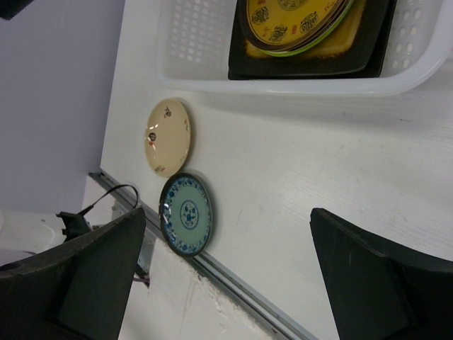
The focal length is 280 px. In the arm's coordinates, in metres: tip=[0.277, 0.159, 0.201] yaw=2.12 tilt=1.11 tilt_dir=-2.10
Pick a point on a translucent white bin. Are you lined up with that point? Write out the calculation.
Translucent white bin: at (284, 82)
Spot straight below the gripper: (361, 202)
Gap right in the image ≈ -0.030 m
Gap up in the image ≈ 0.112 m
Image right, in the arm's axes = (cos(yaw), sin(yaw)) = (cos(2.12), sin(2.12)) = (-0.522, 0.853)
Image up, in the arm's axes = (-sin(yaw), cos(yaw)) = (-0.853, -0.522)
Move = gap right · image right + gap up · image up = -0.030 · (-0.522, 0.853) + 0.112 · (-0.853, -0.522) = (-0.080, -0.084) m
New position = tip + move = (0.277, 0.159) + (-0.080, -0.084) = (0.197, 0.075) m
Length of the move = √((-0.080)² + (-0.084)²) = 0.116 m
Lined up (within 0.02 m)? 0.116 ≥ 0.02, so no
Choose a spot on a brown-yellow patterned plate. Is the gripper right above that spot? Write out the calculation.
Brown-yellow patterned plate: at (294, 17)
Spot straight below the gripper: (361, 202)
Gap right in the image ≈ -0.044 m
Gap up in the image ≈ 0.205 m
Image right, in the arm's axes = (cos(yaw), sin(yaw)) = (cos(2.12), sin(2.12)) = (-0.522, 0.853)
Image up, in the arm's axes = (-sin(yaw), cos(yaw)) = (-0.853, -0.522)
Move = gap right · image right + gap up · image up = -0.044 · (-0.522, 0.853) + 0.205 · (-0.853, -0.522) = (-0.152, -0.145) m
New position = tip + move = (0.277, 0.159) + (-0.152, -0.145) = (0.125, 0.014) m
Length of the move = √((-0.152)² + (-0.145)²) = 0.210 m
Lined up (within 0.02 m)? 0.210 ≥ 0.02, so no
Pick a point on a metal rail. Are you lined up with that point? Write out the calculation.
Metal rail: at (233, 279)
Spot straight below the gripper: (361, 202)
Gap right in the image ≈ -0.195 m
Gap up in the image ≈ -0.122 m
Image right, in the arm's axes = (cos(yaw), sin(yaw)) = (cos(2.12), sin(2.12)) = (-0.522, 0.853)
Image up, in the arm's axes = (-sin(yaw), cos(yaw)) = (-0.853, -0.522)
Move = gap right · image right + gap up · image up = -0.195 · (-0.522, 0.853) + (-0.122) · (-0.853, -0.522) = (0.206, -0.103) m
New position = tip + move = (0.277, 0.159) + (0.206, -0.103) = (0.483, 0.056) m
Length of the move = √(0.206² + (-0.103)²) = 0.230 m
Lined up (within 0.02 m)? 0.230 ≥ 0.02, so no
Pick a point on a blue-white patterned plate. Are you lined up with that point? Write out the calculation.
Blue-white patterned plate: at (187, 213)
Spot straight below the gripper: (361, 202)
Gap right in the image ≈ -0.301 m
Gap up in the image ≈ -0.026 m
Image right, in the arm's axes = (cos(yaw), sin(yaw)) = (cos(2.12), sin(2.12)) = (-0.522, 0.853)
Image up, in the arm's axes = (-sin(yaw), cos(yaw)) = (-0.853, -0.522)
Move = gap right · image right + gap up · image up = -0.301 · (-0.522, 0.853) + (-0.026) · (-0.853, -0.522) = (0.179, -0.243) m
New position = tip + move = (0.277, 0.159) + (0.179, -0.243) = (0.456, -0.084) m
Length of the move = √(0.179² + (-0.243)²) = 0.302 m
Lined up (within 0.02 m)? 0.302 ≥ 0.02, so no
